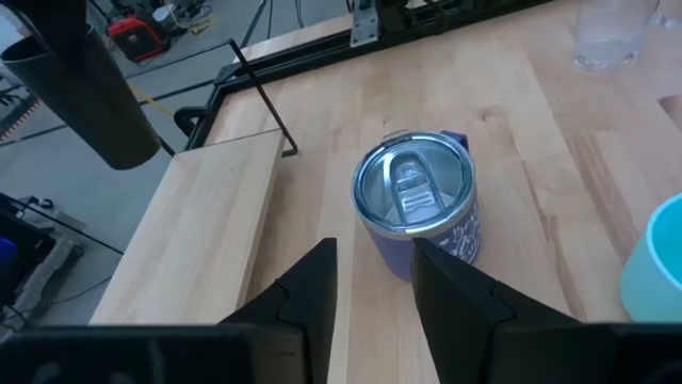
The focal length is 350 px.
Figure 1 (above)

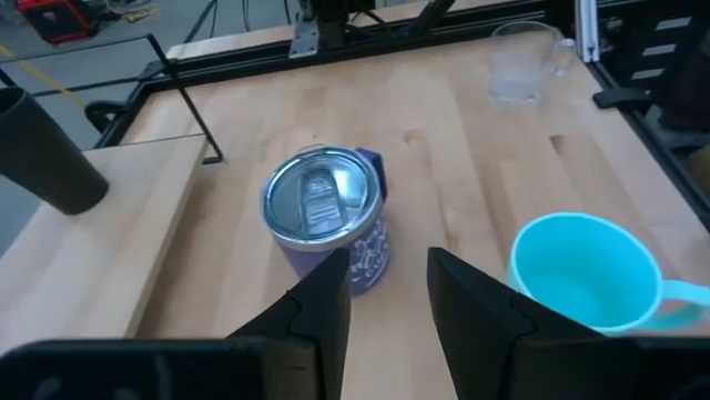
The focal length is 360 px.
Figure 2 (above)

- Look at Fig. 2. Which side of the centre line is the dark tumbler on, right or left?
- Left.
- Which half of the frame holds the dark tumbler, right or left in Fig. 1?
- Left.
